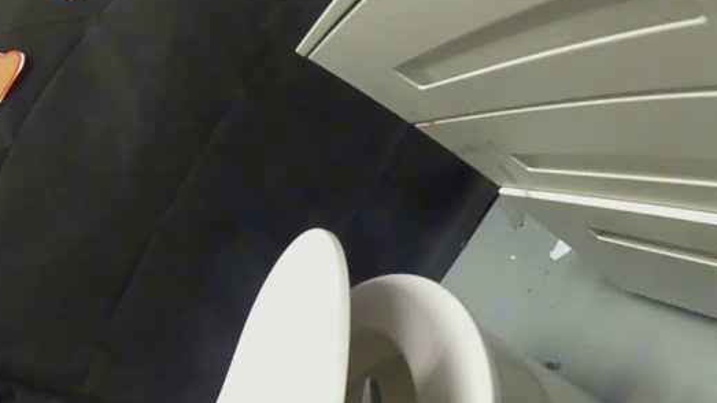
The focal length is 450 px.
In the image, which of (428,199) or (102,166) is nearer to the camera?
(102,166)

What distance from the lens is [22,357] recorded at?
83.3cm

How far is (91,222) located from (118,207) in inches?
2.93

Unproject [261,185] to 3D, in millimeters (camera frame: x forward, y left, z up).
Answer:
(954, 210, 41)

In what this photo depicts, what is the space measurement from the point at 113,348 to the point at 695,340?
113.0 cm

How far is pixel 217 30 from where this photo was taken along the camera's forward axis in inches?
33.39

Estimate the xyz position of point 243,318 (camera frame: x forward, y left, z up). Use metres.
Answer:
(1.012, 0.276, -0.316)

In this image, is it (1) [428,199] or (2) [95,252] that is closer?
(2) [95,252]

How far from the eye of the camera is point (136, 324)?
0.92 metres

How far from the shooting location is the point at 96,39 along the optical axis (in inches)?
29.92

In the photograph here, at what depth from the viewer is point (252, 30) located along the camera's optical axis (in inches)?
34.32

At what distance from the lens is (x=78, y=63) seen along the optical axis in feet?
2.49

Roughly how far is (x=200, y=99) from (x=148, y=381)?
801 mm

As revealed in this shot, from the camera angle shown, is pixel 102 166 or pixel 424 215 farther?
pixel 424 215

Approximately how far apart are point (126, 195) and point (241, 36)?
0.45 m

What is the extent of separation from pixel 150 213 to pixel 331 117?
457mm

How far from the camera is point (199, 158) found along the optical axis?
89.5 centimetres

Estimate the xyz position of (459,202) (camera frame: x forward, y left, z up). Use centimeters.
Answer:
(113.9, -26.1, 0.0)

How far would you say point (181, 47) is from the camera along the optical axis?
32.66 inches

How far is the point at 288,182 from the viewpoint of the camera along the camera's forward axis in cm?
97.4

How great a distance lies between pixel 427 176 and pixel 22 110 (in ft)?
3.12
